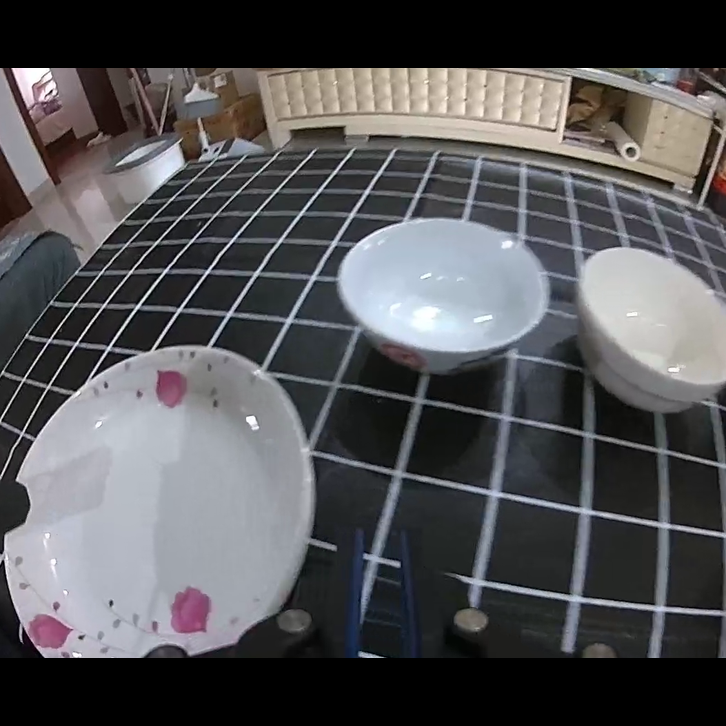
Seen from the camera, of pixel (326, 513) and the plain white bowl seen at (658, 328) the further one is the plain white bowl seen at (658, 328).
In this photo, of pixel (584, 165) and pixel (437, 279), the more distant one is pixel (584, 165).
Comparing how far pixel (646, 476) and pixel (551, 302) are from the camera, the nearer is pixel (646, 476).
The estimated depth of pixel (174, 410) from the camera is 22.6 centimetres.
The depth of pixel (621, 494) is 18.9 centimetres.
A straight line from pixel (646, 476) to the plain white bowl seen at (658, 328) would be 10.7 centimetres long.
